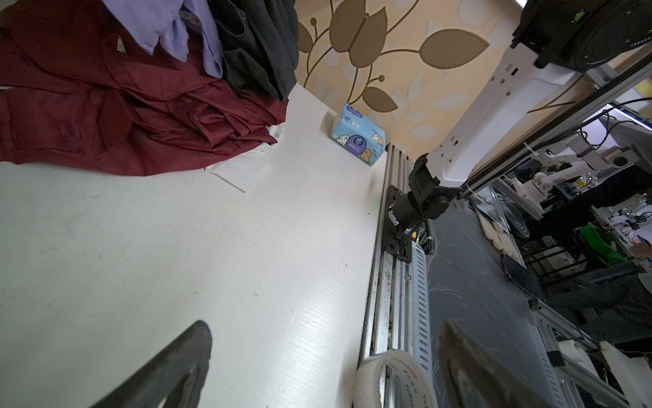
### How far should I advance the hand so its fingertips are level with the maroon garment at (132, 112)?
1. 24.9 cm 2. 9.6 cm 3. 40.1 cm 4. 15.4 cm
1

### How far across, left or right, is the maroon garment at (132, 112) from the jaws?
1. 24.2 cm left 2. 24.2 cm right
1

### how much to move the arm left or right and up or down so it lines up with the dark grey garment at (256, 24)
1. 8.7 cm left and 15.1 cm down 2. 8.7 cm left and 15.1 cm up 3. 8.7 cm right and 15.1 cm down 4. 8.7 cm right and 15.1 cm up
2

